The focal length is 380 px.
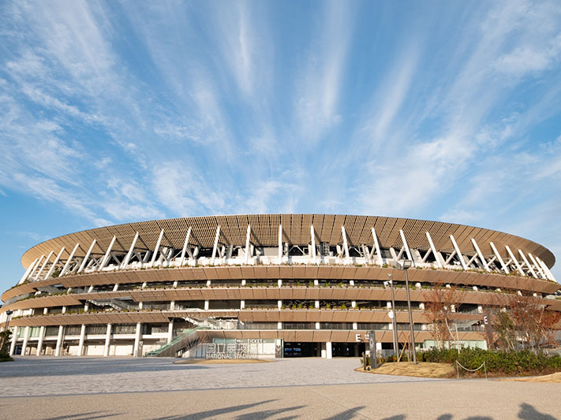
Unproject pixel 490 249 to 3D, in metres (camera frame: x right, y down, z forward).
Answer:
(33.92, 6.42, 60.46)

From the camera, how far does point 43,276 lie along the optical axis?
209 ft

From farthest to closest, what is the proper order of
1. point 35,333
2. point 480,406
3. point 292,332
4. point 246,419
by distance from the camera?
point 35,333
point 292,332
point 480,406
point 246,419

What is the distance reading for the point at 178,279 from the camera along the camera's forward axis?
168ft

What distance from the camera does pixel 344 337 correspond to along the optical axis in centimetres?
4818

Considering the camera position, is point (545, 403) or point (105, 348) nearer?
point (545, 403)

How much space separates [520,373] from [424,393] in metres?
9.34

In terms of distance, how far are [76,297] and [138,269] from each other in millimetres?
10578

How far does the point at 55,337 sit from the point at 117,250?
50.6 ft

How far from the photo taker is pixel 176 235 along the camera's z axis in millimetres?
55550

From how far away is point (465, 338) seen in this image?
47783 mm

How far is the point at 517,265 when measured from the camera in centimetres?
5704

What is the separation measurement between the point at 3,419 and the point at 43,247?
227 feet

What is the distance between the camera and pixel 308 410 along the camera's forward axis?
818 centimetres

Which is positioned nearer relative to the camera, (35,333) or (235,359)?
(235,359)

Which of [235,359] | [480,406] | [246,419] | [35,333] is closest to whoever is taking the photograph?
[246,419]

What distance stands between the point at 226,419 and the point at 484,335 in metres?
45.2

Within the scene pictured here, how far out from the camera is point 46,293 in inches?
2196

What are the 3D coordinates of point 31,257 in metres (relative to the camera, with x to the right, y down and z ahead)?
(-47.65, 9.10, 72.16)

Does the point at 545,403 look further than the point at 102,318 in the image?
No

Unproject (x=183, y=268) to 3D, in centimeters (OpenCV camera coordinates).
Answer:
(-1283, 776, 4978)

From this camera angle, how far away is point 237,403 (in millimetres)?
9309

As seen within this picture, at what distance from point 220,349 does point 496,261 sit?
161 feet
